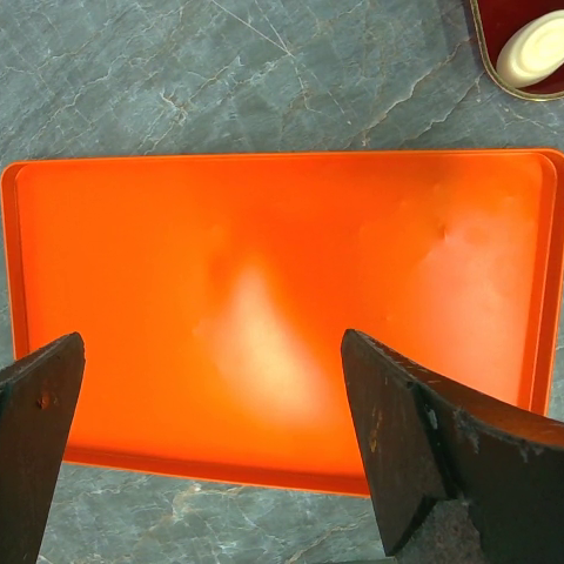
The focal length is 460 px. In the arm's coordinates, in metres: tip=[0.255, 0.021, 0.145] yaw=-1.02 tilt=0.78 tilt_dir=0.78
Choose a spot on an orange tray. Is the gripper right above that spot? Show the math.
Orange tray: pixel (212, 279)
Where the gripper would land: (263, 286)
Error right in the image: about -0.032 m
Error up in the image: about 0.003 m
Image right, in the arm's axes = (cos(yaw), sin(yaw)) = (cos(-1.02), sin(-1.02)) = (0.523, -0.852)
Image up, in the arm's axes = (-sin(yaw), cos(yaw)) = (0.852, 0.523)
Move = error right * image right + error up * image up = -0.032 * (0.523, -0.852) + 0.003 * (0.852, 0.523) = (-0.014, 0.029) m
Goal = tip + move = (0.255, 0.021) + (-0.014, 0.029) = (0.241, 0.050) m
Length of the move = sqrt((-0.014)^2 + 0.029^2) = 0.032 m
Lined up (within 0.02 m)? 0.032 >= 0.02, so no
